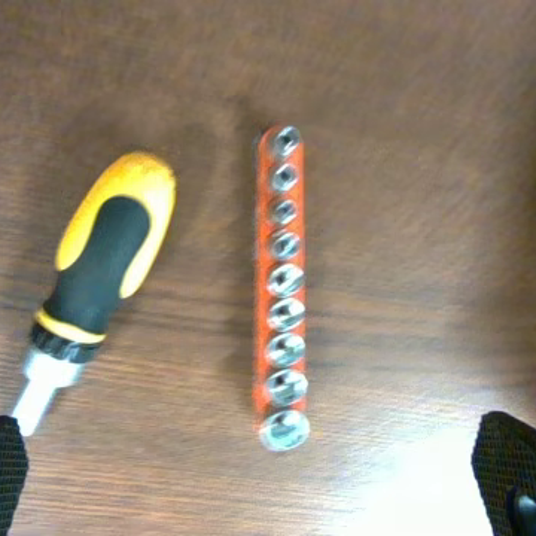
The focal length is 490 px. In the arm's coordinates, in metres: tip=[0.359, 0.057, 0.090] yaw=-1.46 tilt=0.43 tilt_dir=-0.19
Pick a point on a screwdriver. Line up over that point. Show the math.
Screwdriver: at (113, 233)
Going straight down, the gripper lands at: (218, 341)
Offset right in the picture ≈ -0.037 m
Offset up in the picture ≈ 0.042 m
Picture right, in the arm's axes = (cos(yaw), sin(yaw)) = (cos(-1.46), sin(-1.46)) = (0.111, -0.994)
Picture up, in the arm's axes = (-sin(yaw), cos(yaw)) = (0.994, 0.111)
Move = offset right · picture right + offset up · picture up = -0.037 · (0.111, -0.994) + 0.042 · (0.994, 0.111) = (0.038, 0.041) m
Target = tip + move = (0.359, 0.057) + (0.038, 0.041) = (0.397, 0.098) m
Distance to move = √(0.038² + 0.041²) = 0.056 m
Lined up before moving (within 0.02 m)? 0.056 ≥ 0.02, so no
